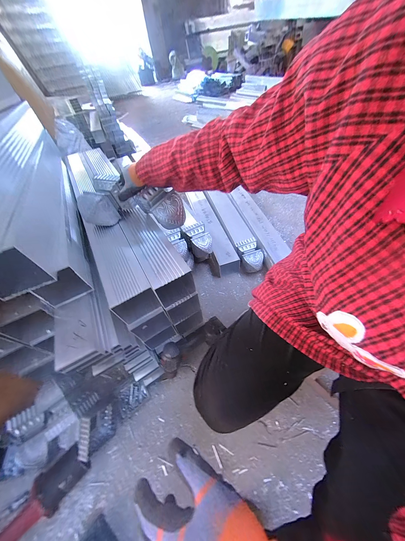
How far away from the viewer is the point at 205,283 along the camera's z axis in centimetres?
88.9

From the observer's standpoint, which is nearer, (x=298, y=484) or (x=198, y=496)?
(x=198, y=496)

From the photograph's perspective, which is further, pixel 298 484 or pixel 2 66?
pixel 2 66

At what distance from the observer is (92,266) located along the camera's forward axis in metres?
0.56

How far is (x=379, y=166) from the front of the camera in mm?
146

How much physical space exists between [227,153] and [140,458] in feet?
2.69

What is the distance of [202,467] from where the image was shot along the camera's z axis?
0.19 metres

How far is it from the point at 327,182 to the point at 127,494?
0.82 meters

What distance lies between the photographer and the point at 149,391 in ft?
2.06

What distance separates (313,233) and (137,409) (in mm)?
718

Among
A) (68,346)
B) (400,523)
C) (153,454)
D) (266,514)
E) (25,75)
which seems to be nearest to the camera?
(400,523)

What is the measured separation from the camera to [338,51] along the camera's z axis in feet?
0.51

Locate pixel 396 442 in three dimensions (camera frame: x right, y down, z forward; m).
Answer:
(0.248, 0.220, 0.232)

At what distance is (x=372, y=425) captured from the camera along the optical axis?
0.833ft

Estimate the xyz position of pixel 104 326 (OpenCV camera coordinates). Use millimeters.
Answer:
(-257, 149, 479)

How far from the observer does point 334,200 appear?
7.04 inches

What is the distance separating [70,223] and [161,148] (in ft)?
1.37

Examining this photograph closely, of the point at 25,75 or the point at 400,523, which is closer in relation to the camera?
the point at 400,523

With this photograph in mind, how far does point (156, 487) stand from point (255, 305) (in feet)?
1.85

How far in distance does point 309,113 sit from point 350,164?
0.224 ft

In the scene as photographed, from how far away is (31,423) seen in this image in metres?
0.53

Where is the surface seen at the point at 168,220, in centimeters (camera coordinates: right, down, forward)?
(-9.8, -14.1, 51.7)

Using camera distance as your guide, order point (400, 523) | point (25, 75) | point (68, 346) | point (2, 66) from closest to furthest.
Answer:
1. point (400, 523)
2. point (68, 346)
3. point (2, 66)
4. point (25, 75)
